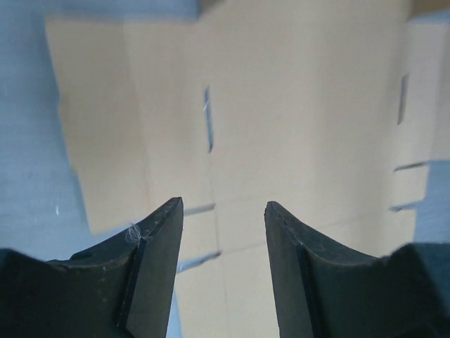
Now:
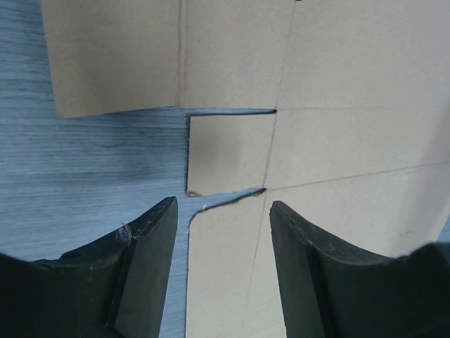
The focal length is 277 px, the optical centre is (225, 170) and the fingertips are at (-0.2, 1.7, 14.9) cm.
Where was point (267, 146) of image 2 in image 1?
[214, 227]
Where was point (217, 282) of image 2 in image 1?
[201, 319]
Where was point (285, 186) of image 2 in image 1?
[234, 250]
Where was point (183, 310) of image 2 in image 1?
[179, 330]
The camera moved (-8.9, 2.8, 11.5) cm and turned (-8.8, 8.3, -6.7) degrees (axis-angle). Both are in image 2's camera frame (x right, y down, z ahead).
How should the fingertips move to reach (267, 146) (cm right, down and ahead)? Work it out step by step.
In image 1: (214, 227)
Lens distortion: small
With the camera's turn undone = (214, 227) rotated by (8.8, -8.3, 6.7) degrees = (170, 180)
Disparity in x = 170 - 267 = -97 px
Pixels from centre = 170 - 225 = -55 px
Depth = (focal length * move right - pixels from centre * move ahead) / disparity = (277 * (-8.9) - (-55) * 11.5) / (-97) = (-2465.3 - (-632.5)) / (-97) = -1832.8 / (-97) = 18.9 cm
Right of the camera = (x - centre x) * depth / focal length = (267 - 225) * 18.9 / 277 = 2.9 cm
Down from the camera = (y - centre y) * depth / focal length = (146 - 170) * 18.9 / 277 = -1.6 cm
From the fingertips = (right, down, depth) - fingertips = (2.9, -1.6, 18.9) - (-0.2, 1.7, 14.9) = (3.1, -3.3, 4.0) cm
Between the fingers? no
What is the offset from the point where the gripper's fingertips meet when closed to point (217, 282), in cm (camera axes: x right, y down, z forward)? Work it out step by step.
In image 1: (201, 319)
Lens distortion: small
With the camera's turn undone = (201, 319) rotated by (8.8, -8.3, 6.7) degrees = (148, 265)
Disparity in x = 148 - 217 = -69 px
Pixels from centre = 148 - 225 = -77 px
Depth = (focal length * move right - pixels from centre * move ahead) / disparity = (277 * (-8.9) - (-77) * 11.5) / (-69) = (-2465.3 - (-885.5)) / (-69) = -1579.8 / (-69) = 22.9 cm
Right of the camera = (x - centre x) * depth / focal length = (217 - 225) * 22.9 / 277 = -0.7 cm
Down from the camera = (y - centre y) * depth / focal length = (282 - 170) * 22.9 / 277 = 9.3 cm
From the fingertips = (right, down, depth) - fingertips = (-0.7, 9.3, 22.9) - (-0.2, 1.7, 14.9) = (-0.5, 7.6, 8.0) cm
Between the fingers? no
